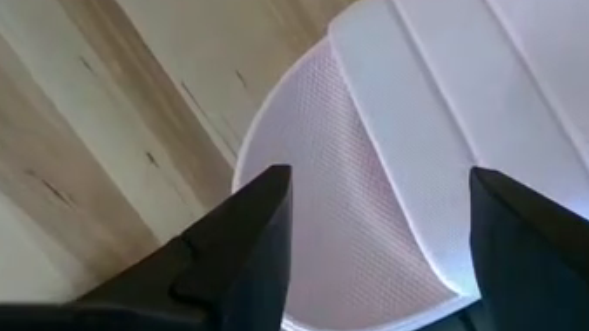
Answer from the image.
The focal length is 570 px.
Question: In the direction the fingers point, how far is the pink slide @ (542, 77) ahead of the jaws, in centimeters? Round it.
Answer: 4

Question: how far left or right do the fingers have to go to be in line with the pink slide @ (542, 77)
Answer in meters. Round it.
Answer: 0.04 to the right

